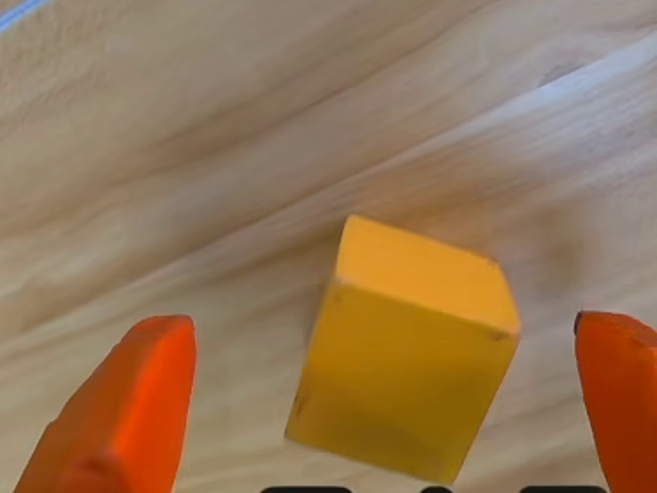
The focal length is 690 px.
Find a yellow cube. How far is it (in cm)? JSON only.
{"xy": [415, 337], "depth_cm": 13.3}
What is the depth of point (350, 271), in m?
0.134
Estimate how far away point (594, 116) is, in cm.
15.2
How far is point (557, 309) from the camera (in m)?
0.172
